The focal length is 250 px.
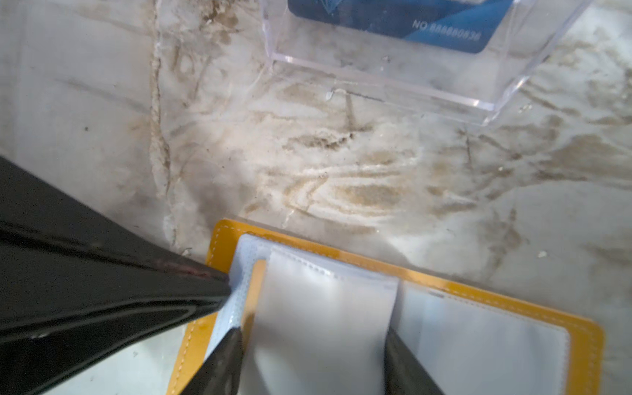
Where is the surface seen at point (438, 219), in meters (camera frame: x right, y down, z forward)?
(0.053, 0.009, 0.108)

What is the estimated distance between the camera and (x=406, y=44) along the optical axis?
0.376 feet

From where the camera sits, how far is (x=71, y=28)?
13.3cm

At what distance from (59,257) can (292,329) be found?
7.3 centimetres

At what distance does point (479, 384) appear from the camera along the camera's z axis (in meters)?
0.09

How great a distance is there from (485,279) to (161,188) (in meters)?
0.15

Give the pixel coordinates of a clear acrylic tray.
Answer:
(383, 81)

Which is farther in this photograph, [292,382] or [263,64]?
[263,64]

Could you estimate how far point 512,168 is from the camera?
0.11m

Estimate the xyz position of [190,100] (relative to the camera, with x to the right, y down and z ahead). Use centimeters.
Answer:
(-6.3, -4.5, 12.3)

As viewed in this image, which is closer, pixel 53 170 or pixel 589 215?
pixel 589 215

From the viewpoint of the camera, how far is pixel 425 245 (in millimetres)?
107

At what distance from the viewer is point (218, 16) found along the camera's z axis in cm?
12.7

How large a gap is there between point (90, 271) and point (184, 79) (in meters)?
0.10

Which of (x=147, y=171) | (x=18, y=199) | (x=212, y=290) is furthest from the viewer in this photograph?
(x=147, y=171)

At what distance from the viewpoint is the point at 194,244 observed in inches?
4.51

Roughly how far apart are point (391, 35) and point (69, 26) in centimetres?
17.1

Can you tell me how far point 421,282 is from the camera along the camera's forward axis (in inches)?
4.03
